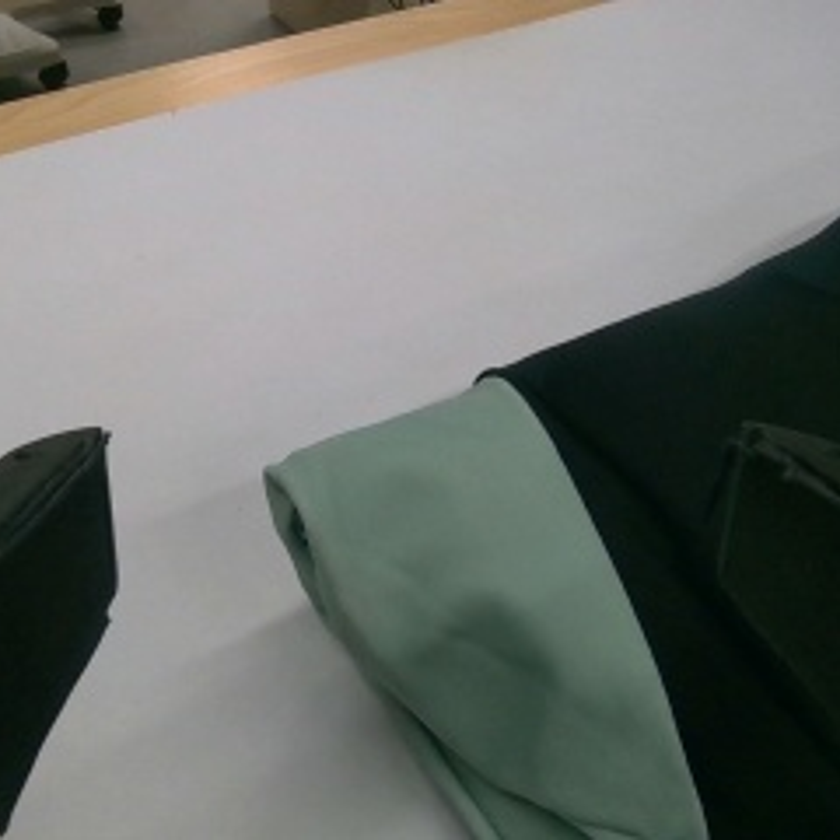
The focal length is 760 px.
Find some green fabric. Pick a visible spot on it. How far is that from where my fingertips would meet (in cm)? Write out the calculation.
Where the fingertips would meet: at (402, 469), depth ≈ 11.4 cm
Green fabric: at (432, 516), depth ≈ 13.8 cm
Ahead = object depth − fingertip depth = 13.8 − 11.4 = 2.4 cm
Right of the fingertips ≈ 0.8 cm
Down from the fingertips ≈ 1.0 cm
Total distance = √(ahead² + right² + down²) = √(2.4² + 0.8² + 1.0²) = 2.7 cm
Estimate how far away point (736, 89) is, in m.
0.35
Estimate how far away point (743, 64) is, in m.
0.37
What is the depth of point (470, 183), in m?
0.30
